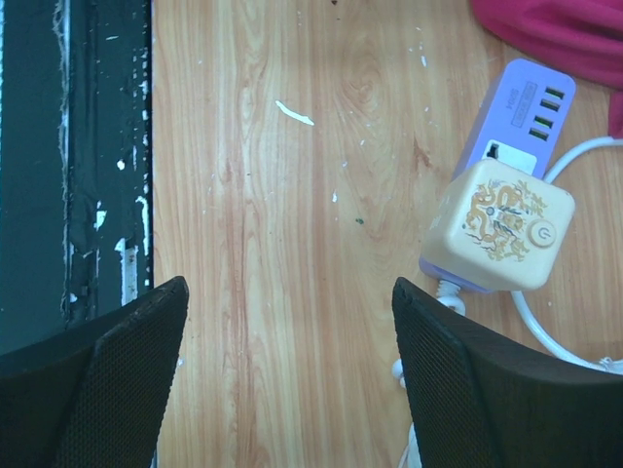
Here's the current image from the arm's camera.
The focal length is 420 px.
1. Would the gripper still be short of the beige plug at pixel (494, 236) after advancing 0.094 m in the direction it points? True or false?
False
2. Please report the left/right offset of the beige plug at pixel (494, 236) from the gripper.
To line the gripper up with the beige plug at pixel (494, 236), it needs to move 10.1 cm right.
